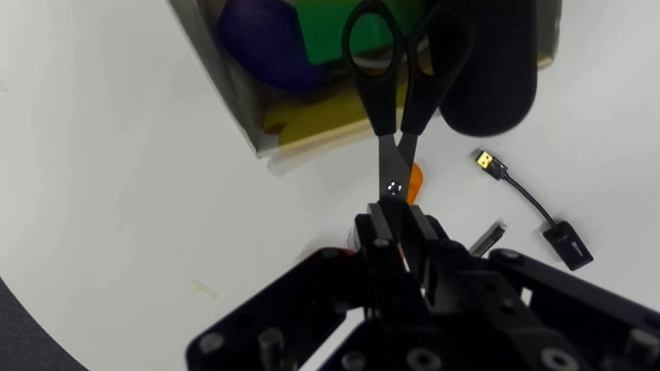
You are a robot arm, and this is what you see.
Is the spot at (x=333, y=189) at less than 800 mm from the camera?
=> Yes
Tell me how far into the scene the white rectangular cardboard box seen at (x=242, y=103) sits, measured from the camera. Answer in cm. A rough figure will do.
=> About 22 cm
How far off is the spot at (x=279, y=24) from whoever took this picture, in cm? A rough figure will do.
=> About 20 cm
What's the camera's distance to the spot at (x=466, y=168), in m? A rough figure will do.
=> About 0.34 m
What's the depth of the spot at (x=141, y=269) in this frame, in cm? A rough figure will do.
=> About 39 cm
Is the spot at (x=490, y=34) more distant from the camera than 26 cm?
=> No
